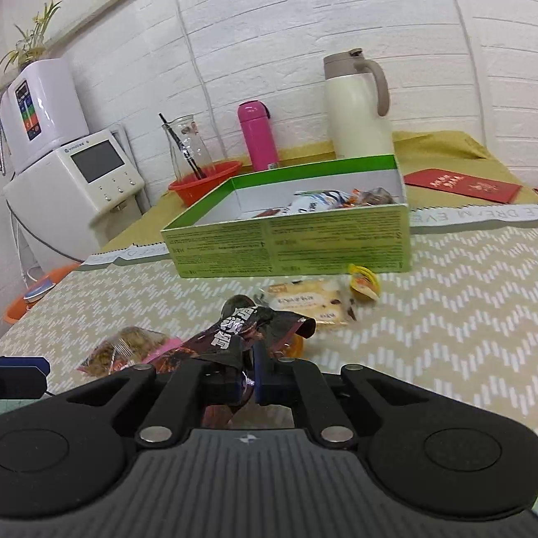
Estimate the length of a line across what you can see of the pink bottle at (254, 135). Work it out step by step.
True size ≈ 6.4 cm
Edges: (244, 139), (272, 131)
Apparent size = √((272 - 244)² + (139 - 131)²) = 29 px
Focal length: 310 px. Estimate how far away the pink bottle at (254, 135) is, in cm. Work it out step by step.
Depth = focal length × true size / apparent size = 310 × 6.4 / 29 = 68.4 cm
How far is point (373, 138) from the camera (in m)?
0.534
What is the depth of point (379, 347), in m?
0.209
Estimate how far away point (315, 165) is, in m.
0.454
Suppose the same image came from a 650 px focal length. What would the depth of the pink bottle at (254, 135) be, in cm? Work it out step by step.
Depth = focal length × true size / apparent size = 650 × 6.4 / 29 = 143.4 cm
